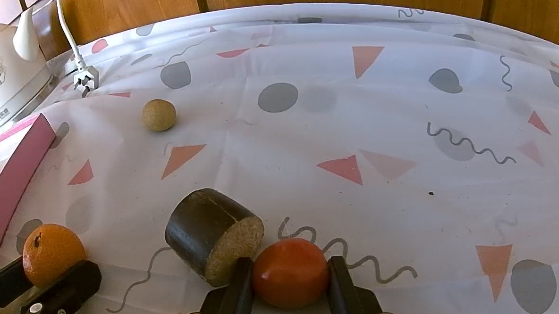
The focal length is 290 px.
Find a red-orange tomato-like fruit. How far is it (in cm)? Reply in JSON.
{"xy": [290, 273], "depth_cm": 10.4}
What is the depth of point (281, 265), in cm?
10.6
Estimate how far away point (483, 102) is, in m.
0.189
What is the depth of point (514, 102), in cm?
18.7
